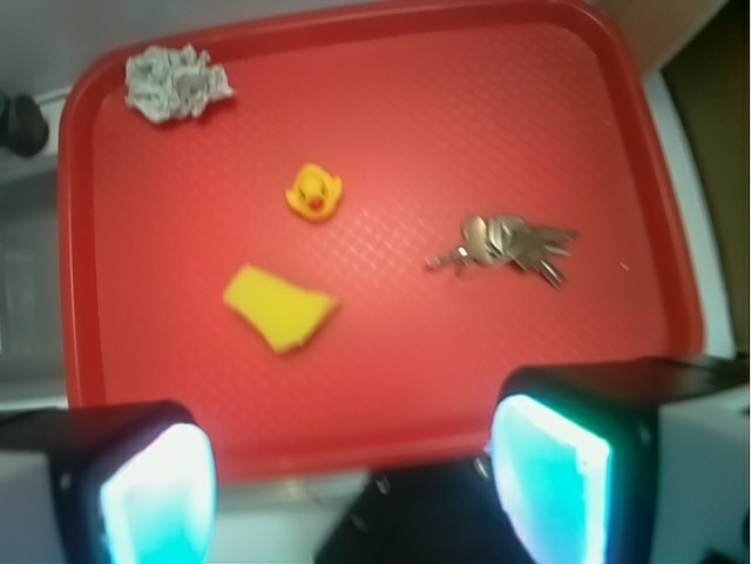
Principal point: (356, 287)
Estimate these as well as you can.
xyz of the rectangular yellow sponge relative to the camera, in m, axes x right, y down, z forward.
(-0.045, 0.012, 0.224)
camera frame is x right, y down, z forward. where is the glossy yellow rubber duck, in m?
(-0.025, -0.057, 0.227)
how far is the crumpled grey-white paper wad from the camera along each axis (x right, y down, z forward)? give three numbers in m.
(-0.114, -0.128, 0.234)
